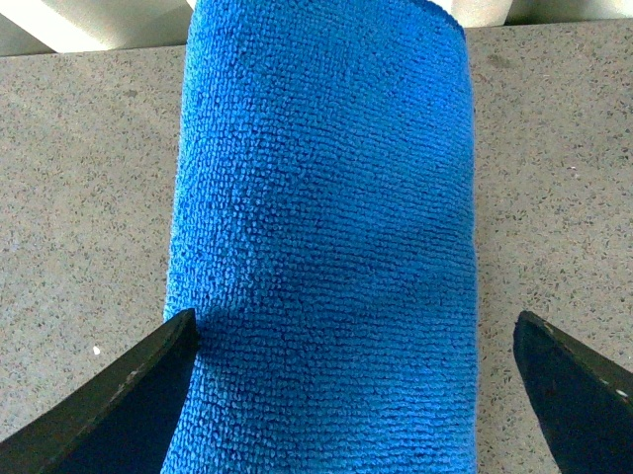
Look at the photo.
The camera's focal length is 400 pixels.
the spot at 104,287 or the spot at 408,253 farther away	the spot at 104,287
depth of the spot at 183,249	4.2 inches
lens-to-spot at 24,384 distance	11.8 inches
